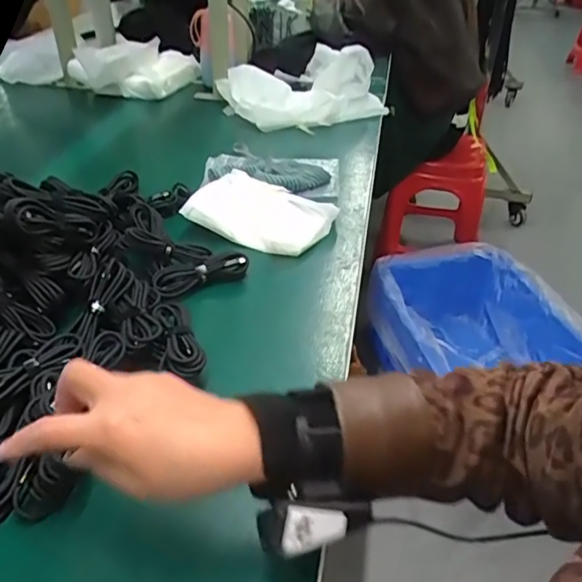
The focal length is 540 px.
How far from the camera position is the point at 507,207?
2135 millimetres

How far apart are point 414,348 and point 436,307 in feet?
1.20

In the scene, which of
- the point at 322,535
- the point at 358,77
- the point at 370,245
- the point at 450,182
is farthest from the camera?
the point at 370,245

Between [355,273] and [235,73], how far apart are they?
60.3 centimetres

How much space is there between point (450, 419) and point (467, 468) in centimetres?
3.2

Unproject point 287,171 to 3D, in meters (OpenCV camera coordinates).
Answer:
(-0.005, -0.178, 0.813)

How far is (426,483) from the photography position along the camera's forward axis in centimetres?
35.0

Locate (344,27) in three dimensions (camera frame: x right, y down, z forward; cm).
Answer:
(12.6, -62.7, 129.2)

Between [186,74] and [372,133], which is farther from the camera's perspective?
[186,74]

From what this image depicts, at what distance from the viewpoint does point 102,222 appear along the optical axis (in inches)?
24.51

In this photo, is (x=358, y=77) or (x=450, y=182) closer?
(x=358, y=77)

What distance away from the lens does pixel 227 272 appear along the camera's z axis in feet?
2.04

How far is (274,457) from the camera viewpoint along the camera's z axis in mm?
337

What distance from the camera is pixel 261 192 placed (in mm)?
726

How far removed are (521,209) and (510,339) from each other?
81.0cm

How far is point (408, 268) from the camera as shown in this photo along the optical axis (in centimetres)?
151.5

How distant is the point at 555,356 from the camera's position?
1.36 m

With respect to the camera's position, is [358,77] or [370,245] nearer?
[358,77]

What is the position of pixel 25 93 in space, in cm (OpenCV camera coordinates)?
(-55.3, -41.1, 113.2)

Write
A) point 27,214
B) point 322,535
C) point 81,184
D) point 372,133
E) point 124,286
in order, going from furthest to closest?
1. point 81,184
2. point 372,133
3. point 124,286
4. point 27,214
5. point 322,535

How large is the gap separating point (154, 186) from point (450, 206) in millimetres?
1143

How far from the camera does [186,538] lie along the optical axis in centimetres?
42.0

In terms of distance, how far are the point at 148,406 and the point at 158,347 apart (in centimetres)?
21.0
